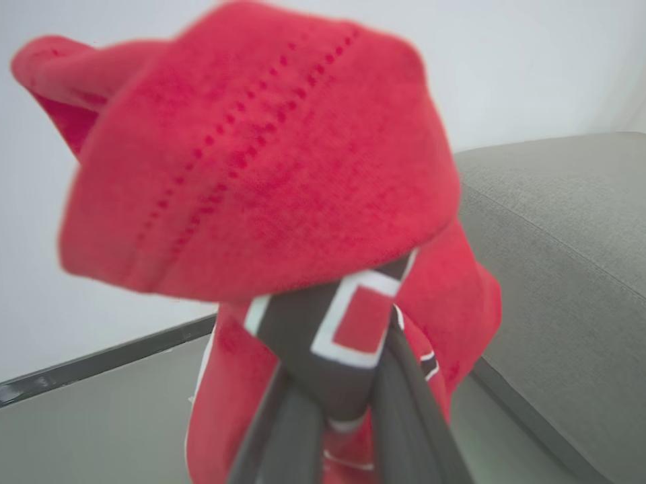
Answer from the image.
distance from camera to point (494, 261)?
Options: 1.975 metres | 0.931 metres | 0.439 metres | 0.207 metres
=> 0.439 metres
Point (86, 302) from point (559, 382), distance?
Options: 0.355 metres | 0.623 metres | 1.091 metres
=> 0.623 metres
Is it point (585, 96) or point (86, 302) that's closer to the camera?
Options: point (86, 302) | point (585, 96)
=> point (86, 302)
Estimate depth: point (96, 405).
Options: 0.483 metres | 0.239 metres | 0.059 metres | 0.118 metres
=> 0.483 metres
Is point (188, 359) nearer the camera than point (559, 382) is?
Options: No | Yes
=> No
